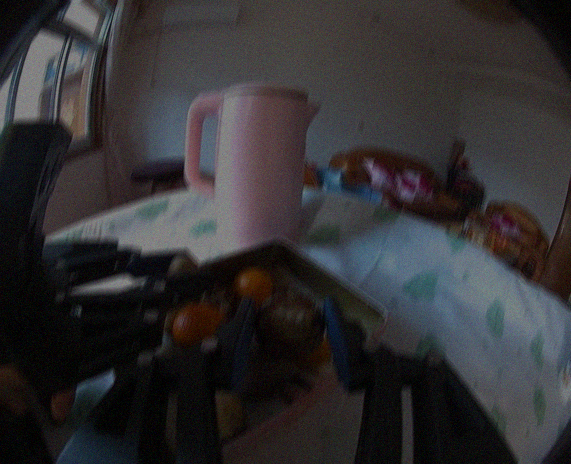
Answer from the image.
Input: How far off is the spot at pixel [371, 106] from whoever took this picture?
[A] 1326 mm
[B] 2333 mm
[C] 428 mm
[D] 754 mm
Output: [B] 2333 mm
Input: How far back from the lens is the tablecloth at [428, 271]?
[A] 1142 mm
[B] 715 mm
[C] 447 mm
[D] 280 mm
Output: [D] 280 mm
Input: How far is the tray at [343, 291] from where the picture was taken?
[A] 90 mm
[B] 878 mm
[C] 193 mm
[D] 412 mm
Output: [C] 193 mm
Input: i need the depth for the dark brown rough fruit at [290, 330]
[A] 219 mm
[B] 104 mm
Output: [B] 104 mm
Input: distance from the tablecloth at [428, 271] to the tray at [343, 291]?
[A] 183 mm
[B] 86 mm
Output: [A] 183 mm
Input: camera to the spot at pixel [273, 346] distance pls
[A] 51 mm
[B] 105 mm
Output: [B] 105 mm
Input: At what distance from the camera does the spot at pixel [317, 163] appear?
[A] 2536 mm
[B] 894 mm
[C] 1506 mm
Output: [A] 2536 mm
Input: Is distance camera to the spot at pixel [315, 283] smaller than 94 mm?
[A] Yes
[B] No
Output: [B] No
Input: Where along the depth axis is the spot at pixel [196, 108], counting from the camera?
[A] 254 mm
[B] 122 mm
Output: [A] 254 mm
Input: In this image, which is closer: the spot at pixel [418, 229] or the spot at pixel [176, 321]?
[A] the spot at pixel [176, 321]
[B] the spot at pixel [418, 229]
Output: [A] the spot at pixel [176, 321]
